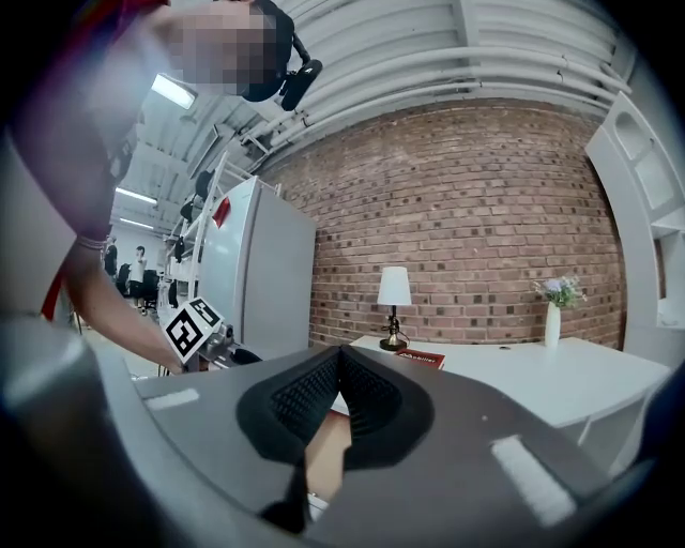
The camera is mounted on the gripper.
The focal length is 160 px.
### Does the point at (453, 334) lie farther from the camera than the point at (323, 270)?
No

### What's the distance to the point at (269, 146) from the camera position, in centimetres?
~159.4 cm

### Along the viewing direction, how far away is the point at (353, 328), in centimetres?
~98.4 cm

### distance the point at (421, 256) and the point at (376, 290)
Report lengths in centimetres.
~32.8 cm

